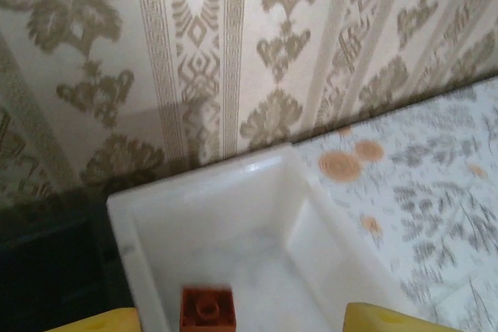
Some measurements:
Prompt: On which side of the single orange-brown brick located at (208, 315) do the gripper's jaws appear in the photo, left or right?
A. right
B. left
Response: A

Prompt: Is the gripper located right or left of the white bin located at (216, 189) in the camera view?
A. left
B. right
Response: B

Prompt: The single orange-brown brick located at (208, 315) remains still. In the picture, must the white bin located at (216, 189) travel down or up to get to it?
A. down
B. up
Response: A

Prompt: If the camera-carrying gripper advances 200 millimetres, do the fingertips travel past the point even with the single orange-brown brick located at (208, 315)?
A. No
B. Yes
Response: B

